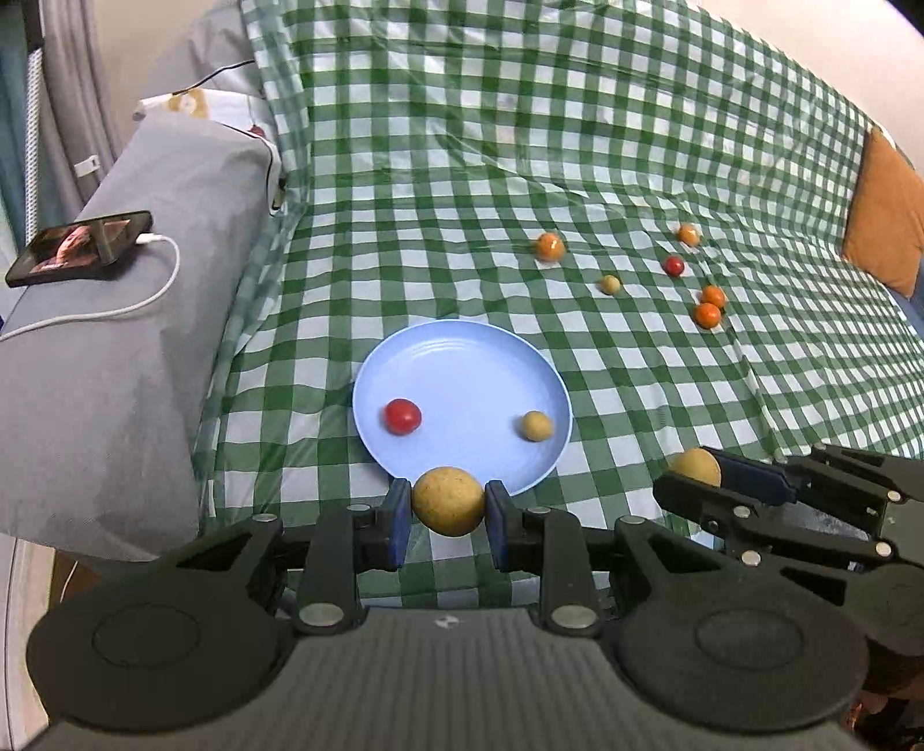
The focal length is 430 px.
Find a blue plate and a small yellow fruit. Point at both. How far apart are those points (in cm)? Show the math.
Blue plate: at (473, 376), depth ~ 41.2 cm
Small yellow fruit: at (447, 499), depth ~ 12.7 cm
Difference across the image ~ 4.8 cm
Depth difference = 41.2 - 12.7 = 28.5 cm
Total distance = sqrt(difference across the image**2 + depth difference**2) = sqrt(4.8**2 + 28.5**2) = 28.9 cm
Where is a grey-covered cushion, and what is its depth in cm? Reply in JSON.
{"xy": [101, 405], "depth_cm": 20.8}
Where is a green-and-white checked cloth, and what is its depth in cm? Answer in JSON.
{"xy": [444, 131], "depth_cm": 59.1}
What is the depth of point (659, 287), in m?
0.547
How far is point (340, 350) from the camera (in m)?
0.411
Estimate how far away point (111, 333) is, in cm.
22.9
